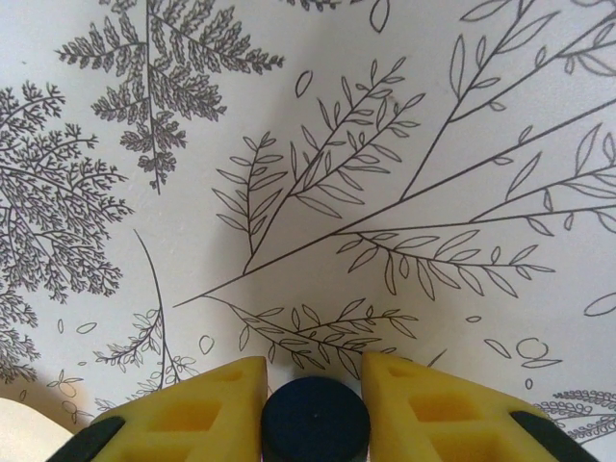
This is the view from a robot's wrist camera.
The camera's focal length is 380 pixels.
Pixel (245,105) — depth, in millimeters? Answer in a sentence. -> Looking through the camera, pixel (245,105) is about 72 mm away.
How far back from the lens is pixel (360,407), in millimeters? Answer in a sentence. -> Pixel (360,407) has a depth from the camera of 85 mm.
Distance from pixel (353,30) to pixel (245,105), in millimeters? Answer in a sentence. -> The vector from pixel (245,105) to pixel (353,30) has a length of 24 mm.
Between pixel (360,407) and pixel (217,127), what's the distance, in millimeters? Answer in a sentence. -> Pixel (217,127) lies at a distance from pixel (360,407) of about 69 mm.
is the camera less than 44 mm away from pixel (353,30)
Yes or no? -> no
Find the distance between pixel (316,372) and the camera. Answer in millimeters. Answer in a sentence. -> Pixel (316,372) has a depth from the camera of 96 mm.
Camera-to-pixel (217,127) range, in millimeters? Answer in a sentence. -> Seen from the camera, pixel (217,127) lies at a depth of 75 mm.
